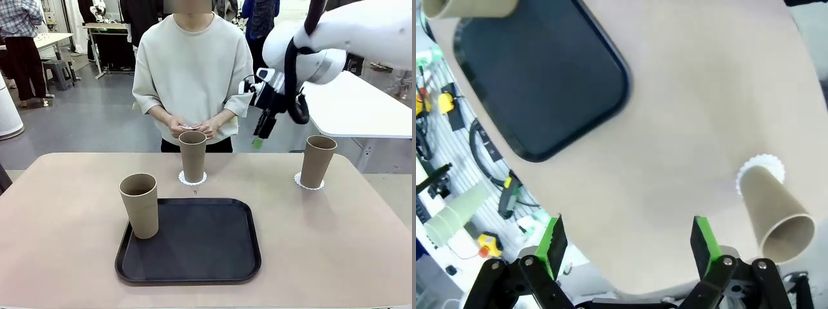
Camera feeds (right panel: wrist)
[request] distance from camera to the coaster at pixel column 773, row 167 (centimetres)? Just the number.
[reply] 33.0
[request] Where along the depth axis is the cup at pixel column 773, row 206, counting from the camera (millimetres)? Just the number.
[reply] 230
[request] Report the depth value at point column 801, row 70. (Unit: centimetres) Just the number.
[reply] 25.8
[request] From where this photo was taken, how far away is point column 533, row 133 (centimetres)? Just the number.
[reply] 39.5
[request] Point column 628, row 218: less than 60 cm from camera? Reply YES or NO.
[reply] YES.
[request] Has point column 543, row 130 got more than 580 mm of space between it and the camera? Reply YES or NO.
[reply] NO.
